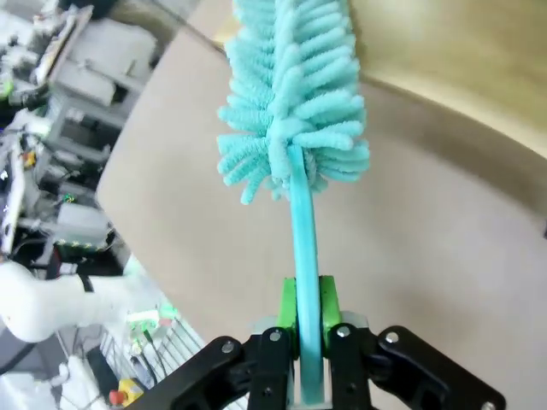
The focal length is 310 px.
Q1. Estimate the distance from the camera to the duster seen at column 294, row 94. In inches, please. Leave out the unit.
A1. 5.5

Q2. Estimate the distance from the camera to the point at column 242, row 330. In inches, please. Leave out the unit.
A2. 15.7

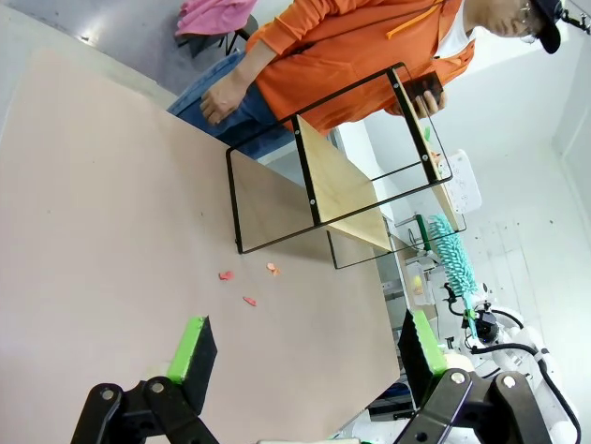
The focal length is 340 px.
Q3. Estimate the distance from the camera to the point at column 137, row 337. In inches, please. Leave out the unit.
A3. 13.2

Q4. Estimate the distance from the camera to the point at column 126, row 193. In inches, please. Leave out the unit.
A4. 15.6

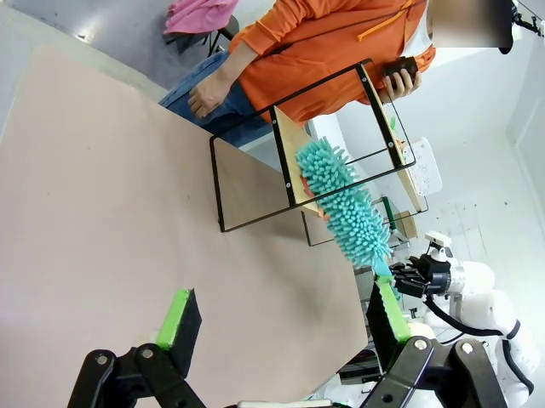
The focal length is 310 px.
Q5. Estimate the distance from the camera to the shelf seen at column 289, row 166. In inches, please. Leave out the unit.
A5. 20.4

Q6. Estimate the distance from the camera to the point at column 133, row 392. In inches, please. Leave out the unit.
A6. 3.5

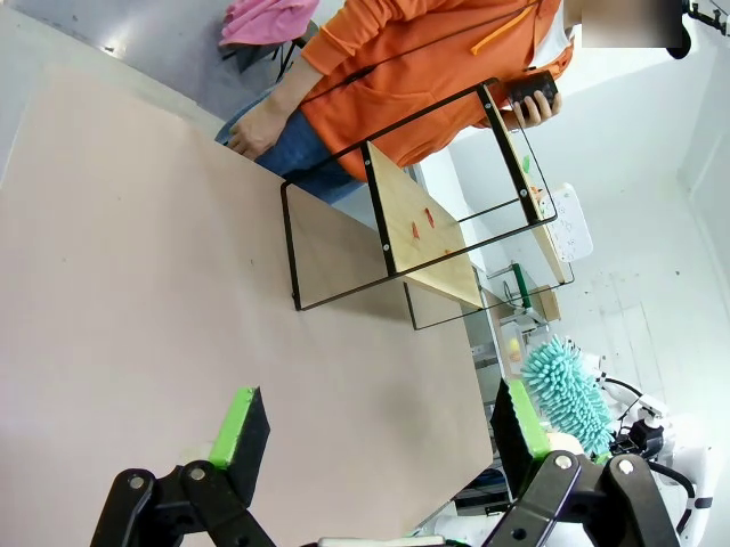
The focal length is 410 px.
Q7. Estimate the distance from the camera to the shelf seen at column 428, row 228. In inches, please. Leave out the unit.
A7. 25.9

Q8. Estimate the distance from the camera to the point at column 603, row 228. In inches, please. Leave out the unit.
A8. 125.6

